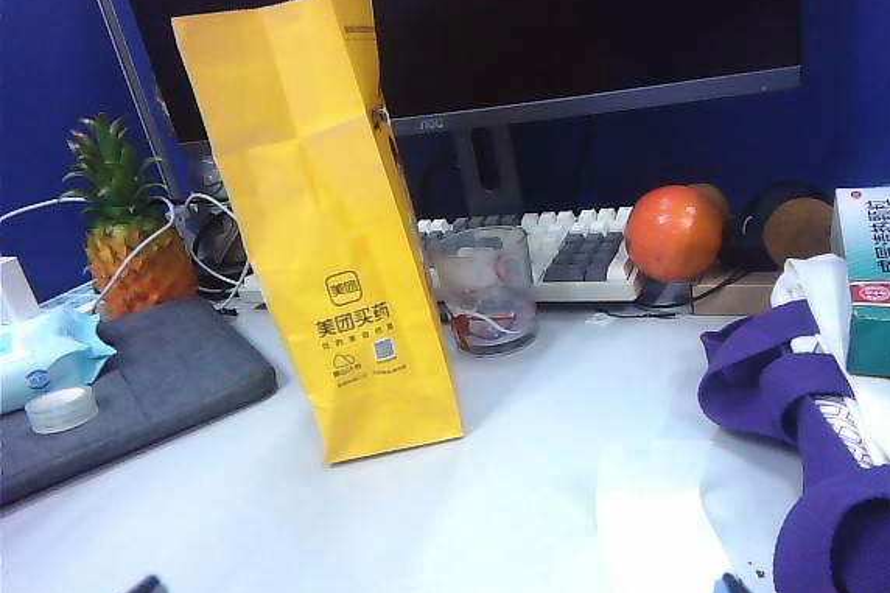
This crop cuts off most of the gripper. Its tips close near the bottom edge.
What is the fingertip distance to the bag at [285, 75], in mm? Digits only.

349

